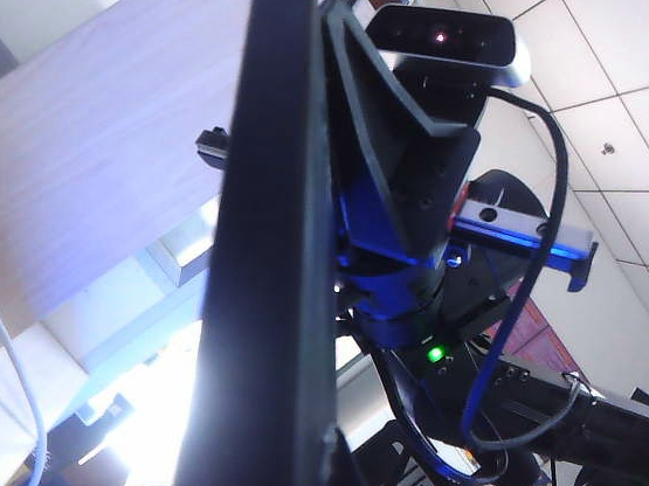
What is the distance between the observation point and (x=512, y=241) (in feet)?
0.625

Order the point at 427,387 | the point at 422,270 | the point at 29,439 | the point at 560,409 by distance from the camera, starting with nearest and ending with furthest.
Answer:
the point at 422,270 < the point at 427,387 < the point at 560,409 < the point at 29,439

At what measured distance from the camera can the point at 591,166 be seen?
3279 mm

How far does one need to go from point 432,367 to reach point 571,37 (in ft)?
9.524

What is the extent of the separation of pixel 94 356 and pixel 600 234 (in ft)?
12.324

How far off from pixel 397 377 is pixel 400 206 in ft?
0.540

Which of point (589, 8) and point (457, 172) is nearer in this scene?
point (457, 172)

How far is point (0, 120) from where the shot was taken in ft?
1.609

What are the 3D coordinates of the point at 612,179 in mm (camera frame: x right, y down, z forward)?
(1768, -392, 3215)

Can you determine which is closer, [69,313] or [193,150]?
[193,150]

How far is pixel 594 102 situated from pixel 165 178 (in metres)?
2.978

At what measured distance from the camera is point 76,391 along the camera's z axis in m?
0.588

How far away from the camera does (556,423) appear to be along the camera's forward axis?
321 millimetres

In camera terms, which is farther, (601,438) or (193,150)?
(193,150)

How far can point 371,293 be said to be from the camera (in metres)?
0.236

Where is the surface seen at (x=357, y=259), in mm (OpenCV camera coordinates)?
(13, 7, 217)

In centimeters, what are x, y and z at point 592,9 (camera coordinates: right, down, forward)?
(128.4, -112.0, 249.6)

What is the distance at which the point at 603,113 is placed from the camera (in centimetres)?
290.0

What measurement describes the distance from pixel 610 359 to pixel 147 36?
13.188 ft

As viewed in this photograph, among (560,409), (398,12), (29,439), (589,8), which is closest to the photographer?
(398,12)

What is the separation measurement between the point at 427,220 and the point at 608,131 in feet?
10.684

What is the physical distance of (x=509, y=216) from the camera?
0.630 feet

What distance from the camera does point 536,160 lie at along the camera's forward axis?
330.5 cm
